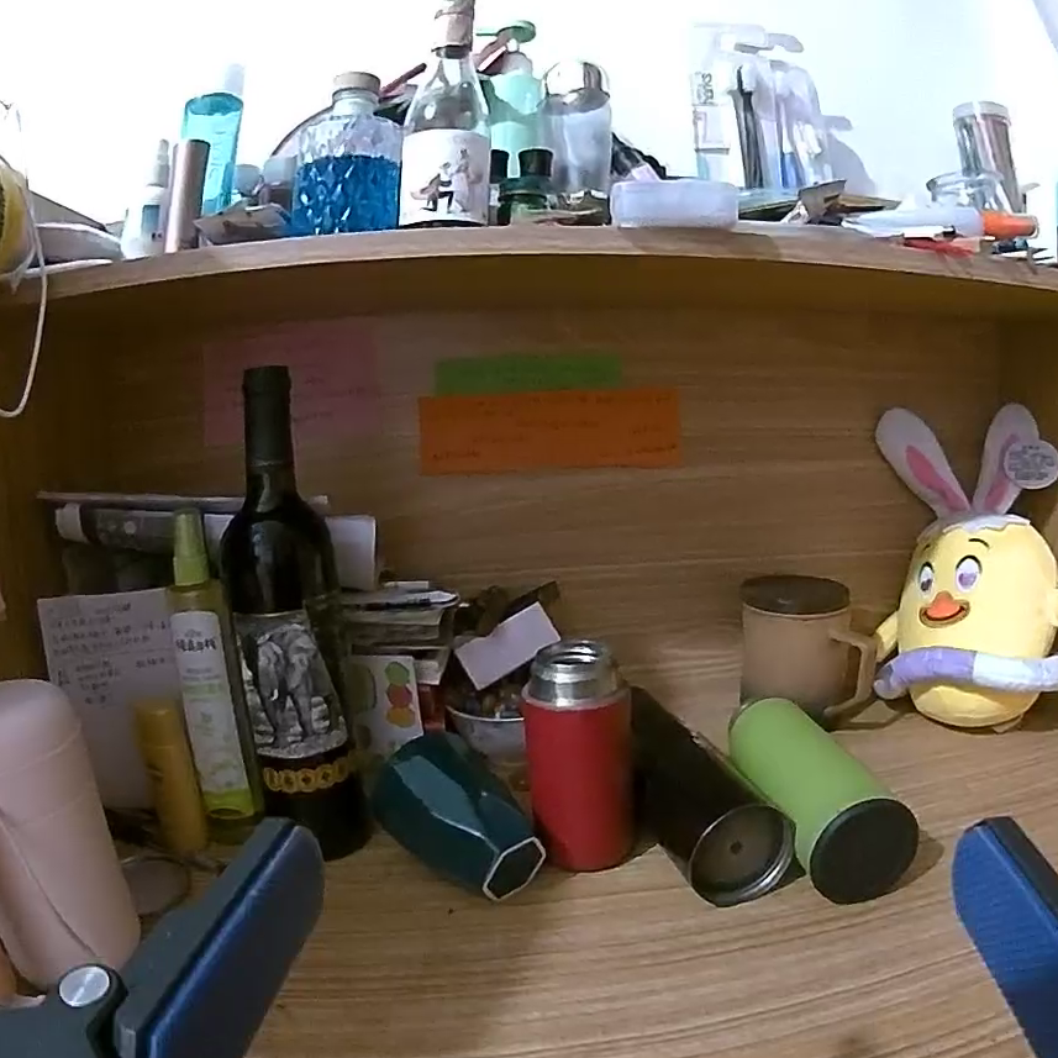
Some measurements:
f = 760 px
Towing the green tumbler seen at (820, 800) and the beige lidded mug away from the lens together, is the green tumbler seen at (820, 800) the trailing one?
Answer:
yes
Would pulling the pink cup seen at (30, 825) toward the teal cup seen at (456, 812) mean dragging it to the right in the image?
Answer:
yes
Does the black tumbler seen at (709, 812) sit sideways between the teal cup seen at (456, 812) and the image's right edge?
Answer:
yes
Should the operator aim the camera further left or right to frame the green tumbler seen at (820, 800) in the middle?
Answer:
right
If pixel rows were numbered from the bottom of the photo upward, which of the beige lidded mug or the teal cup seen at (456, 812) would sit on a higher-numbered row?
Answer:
the beige lidded mug
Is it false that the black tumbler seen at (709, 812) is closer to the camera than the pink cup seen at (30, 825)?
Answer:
yes
